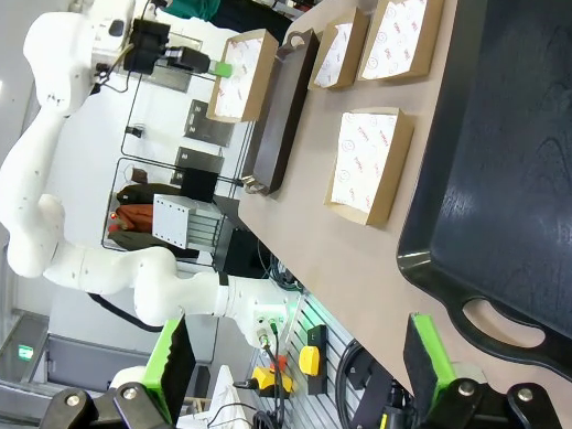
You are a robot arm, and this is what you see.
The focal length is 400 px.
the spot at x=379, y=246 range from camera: 478 mm
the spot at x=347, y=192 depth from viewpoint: 547 mm
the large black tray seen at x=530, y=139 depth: 287 mm
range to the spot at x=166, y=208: 2066 mm
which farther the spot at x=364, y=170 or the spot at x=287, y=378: the spot at x=287, y=378
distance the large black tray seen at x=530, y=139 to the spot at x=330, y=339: 624 mm
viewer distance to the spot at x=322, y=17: 852 mm
